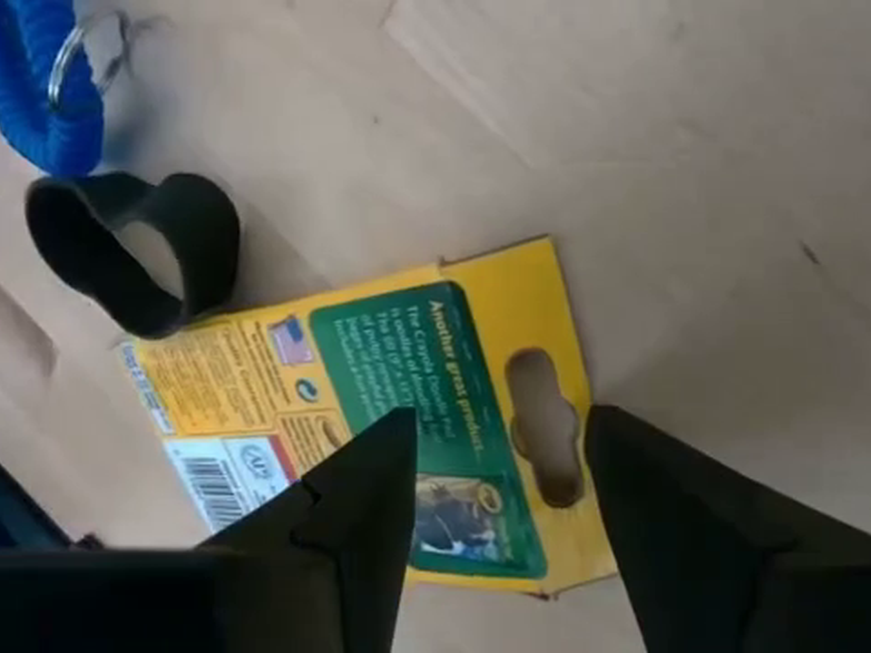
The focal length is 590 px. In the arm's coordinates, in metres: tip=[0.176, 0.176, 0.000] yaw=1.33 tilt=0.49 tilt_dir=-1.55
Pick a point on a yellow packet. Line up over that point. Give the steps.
Yellow packet: at (449, 399)
Going straight down, the gripper lands at: (504, 428)
Offset right in the image ≈ -0.011 m
Offset up in the image ≈ 0.004 m
Image right, in the arm's axes = (cos(yaw), sin(yaw)) = (cos(1.33), sin(1.33)) = (0.238, 0.971)
Image up, in the arm's axes = (-sin(yaw), cos(yaw)) = (-0.971, 0.238)
Move = offset right × image right + offset up × image up = -0.011 × (0.238, 0.971) + 0.004 × (-0.971, 0.238) = (-0.007, -0.010) m
Target = tip + move = (0.176, 0.176) + (-0.007, -0.010) = (0.169, 0.166) m
Distance to move = √((-0.007)² + (-0.010)²) = 0.012 m
Lined up already (within 0.02 m)? 0.012 < 0.02, so yes
